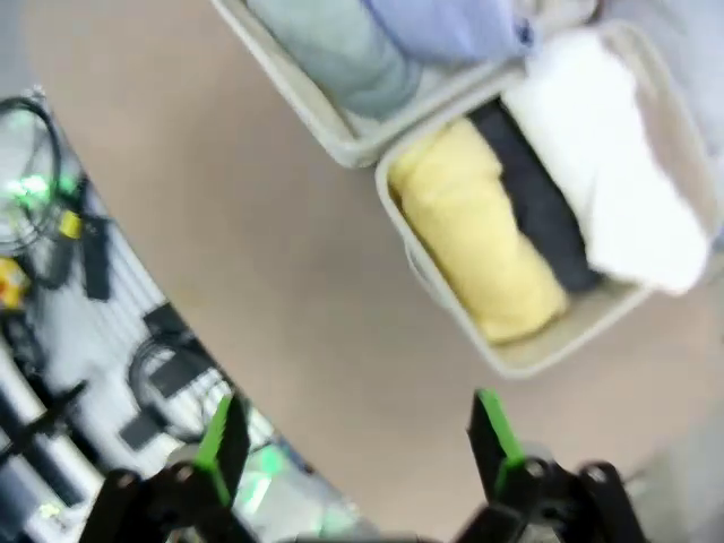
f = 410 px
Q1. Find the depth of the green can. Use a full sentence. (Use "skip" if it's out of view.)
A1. skip

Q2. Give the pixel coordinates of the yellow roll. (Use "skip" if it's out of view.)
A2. (480, 248)

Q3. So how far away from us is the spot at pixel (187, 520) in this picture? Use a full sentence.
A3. From where the picture was taken, the spot at pixel (187, 520) is about 8.4 cm away.

